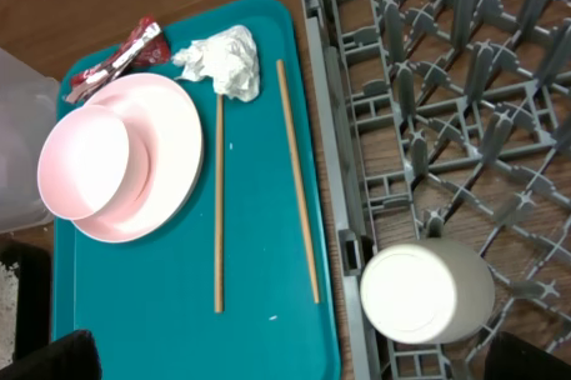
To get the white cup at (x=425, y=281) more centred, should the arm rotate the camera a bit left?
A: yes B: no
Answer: B
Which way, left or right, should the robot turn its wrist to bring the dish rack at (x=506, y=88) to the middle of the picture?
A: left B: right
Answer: B
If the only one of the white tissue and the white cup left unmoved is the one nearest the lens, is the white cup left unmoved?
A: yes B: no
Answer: A
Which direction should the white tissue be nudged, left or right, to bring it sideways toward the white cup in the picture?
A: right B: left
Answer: A
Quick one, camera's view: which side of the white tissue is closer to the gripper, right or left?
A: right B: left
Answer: A
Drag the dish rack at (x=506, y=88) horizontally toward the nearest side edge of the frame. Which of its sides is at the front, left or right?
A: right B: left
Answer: A
